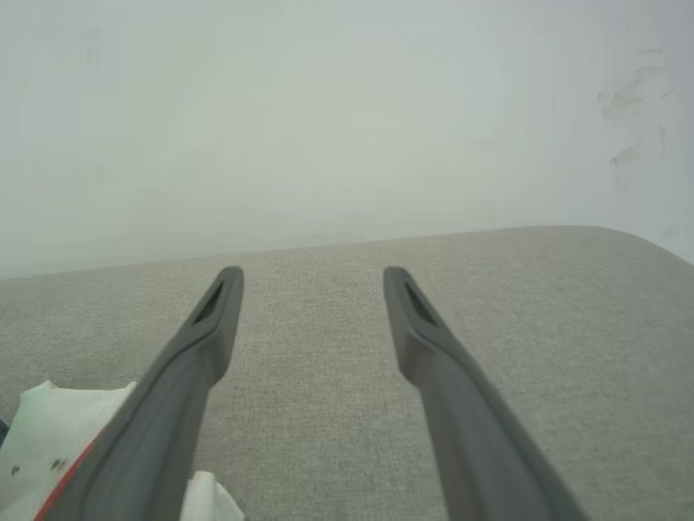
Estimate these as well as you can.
Question: Camera distance of the spot at (160,283)?
Answer: 36.3 cm.

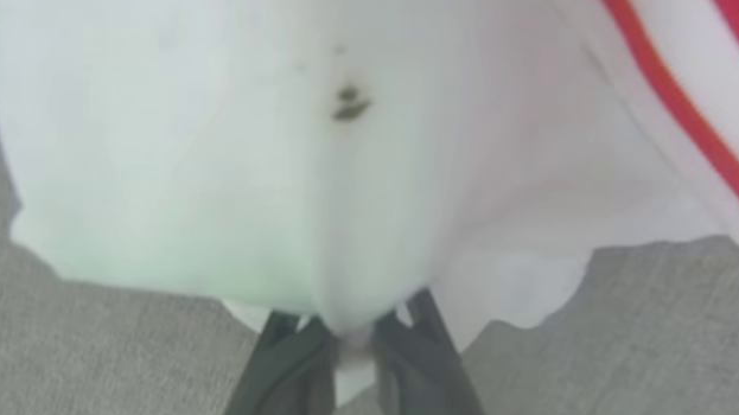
Question: Camera distance of the spot at (488,361)?
Answer: 15.9 cm.

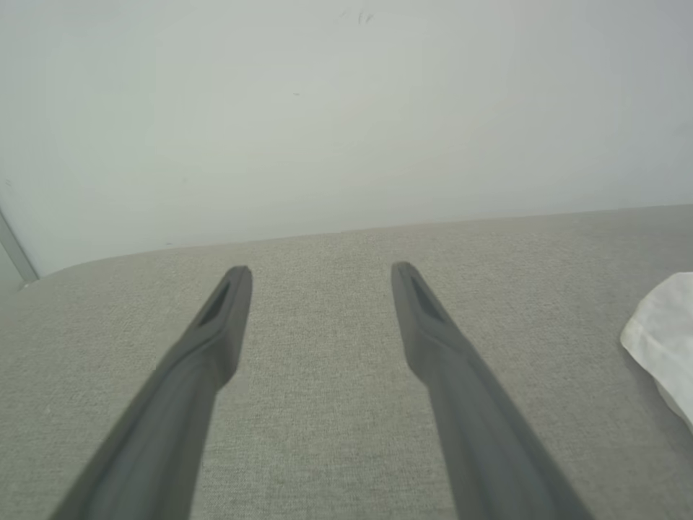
Question: Camera distance of the spot at (393,106)?
Answer: 54.5 cm.

